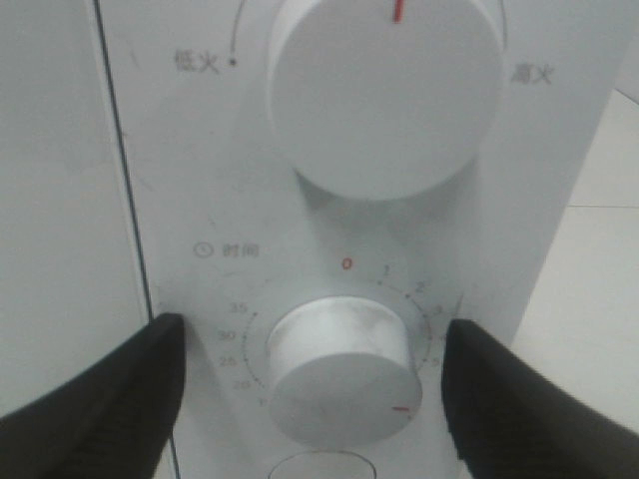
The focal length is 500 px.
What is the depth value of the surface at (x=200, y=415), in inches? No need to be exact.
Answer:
about 6 inches
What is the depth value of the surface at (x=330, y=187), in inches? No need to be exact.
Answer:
about 3 inches
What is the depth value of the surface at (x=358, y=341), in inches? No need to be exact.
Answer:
about 4 inches
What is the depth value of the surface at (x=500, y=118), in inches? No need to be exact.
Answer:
about 4 inches
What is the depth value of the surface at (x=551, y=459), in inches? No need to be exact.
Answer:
about 3 inches
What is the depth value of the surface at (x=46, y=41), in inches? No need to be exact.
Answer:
about 3 inches
